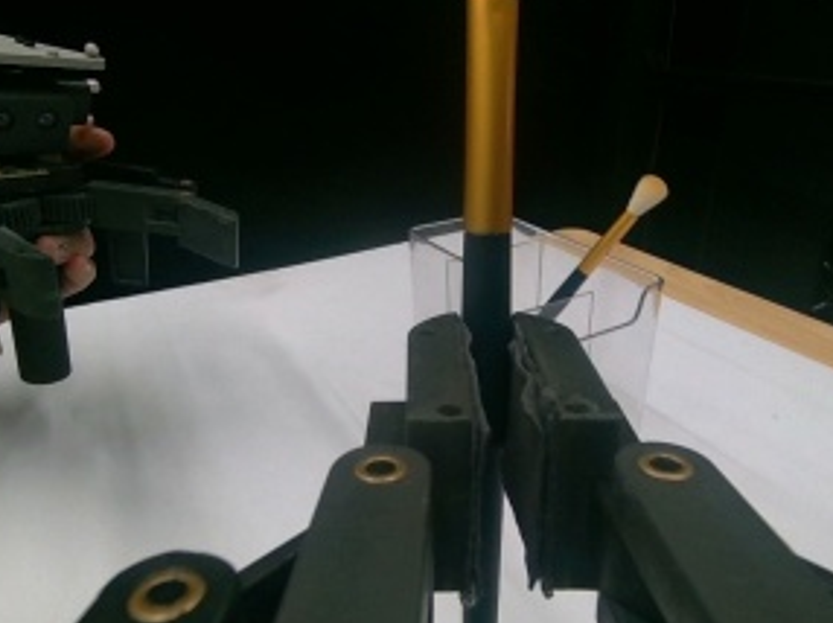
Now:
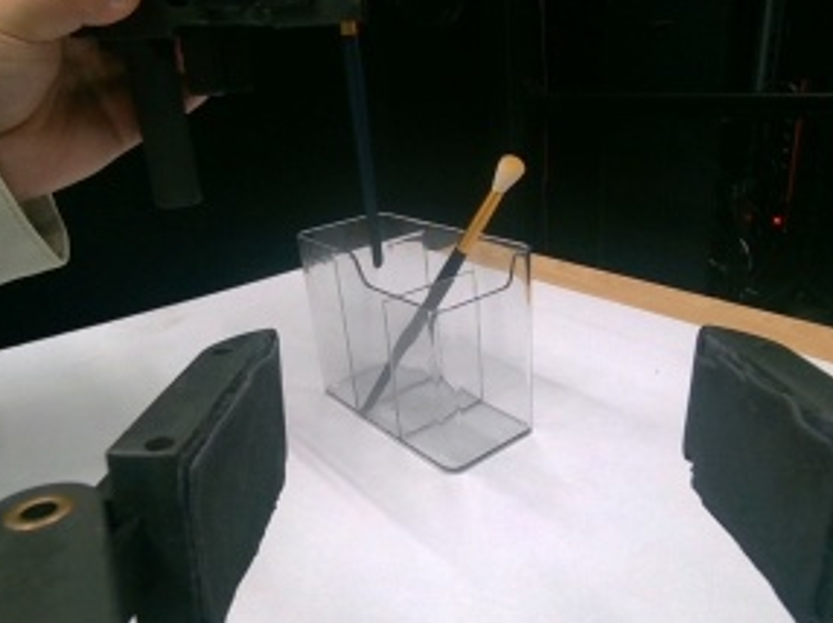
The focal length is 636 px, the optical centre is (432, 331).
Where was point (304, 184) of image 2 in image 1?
[405, 145]
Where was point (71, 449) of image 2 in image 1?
[168, 420]
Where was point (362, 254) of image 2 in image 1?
hidden
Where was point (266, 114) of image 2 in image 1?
[375, 71]
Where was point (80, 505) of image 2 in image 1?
on the gripper
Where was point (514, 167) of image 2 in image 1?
[655, 188]
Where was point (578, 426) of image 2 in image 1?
hidden
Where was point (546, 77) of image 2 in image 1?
[670, 49]
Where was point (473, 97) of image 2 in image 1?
[588, 65]
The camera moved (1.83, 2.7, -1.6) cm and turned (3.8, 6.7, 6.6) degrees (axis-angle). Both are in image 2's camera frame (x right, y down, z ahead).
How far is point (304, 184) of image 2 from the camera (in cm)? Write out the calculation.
In image 1: (405, 145)
Lens distortion: small
With the camera's turn undone = (405, 145) rotated by (-3.8, -6.7, -6.6) degrees = (312, 196)
Shift in y = 196 - 184 = 12 px
Pixels from centre = 196 - 331 = -135 px
Depth = (focal length × move down - pixels from centre × move ahead) / shift = (636 × 2.7 - (-135) × (-1.6)) / 12 = (1717.2 - 216) / 12 = 1501.2 / 12 = 125.1 cm
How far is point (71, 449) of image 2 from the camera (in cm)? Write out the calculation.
In image 1: (168, 420)
Lens distortion: small
With the camera's turn undone = (168, 420) rotated by (-3.8, -6.7, -6.6) degrees = (87, 506)
Shift in y = 506 - 449 = 57 px
Pixels from centre = 506 - 331 = 175 px
Depth = (focal length × move down - pixels from centre × move ahead) / shift = (636 × 2.7 - 175 × (-1.6)) / 57 = (1717.2 - (-280)) / 57 = 1997.2 / 57 = 35.0 cm
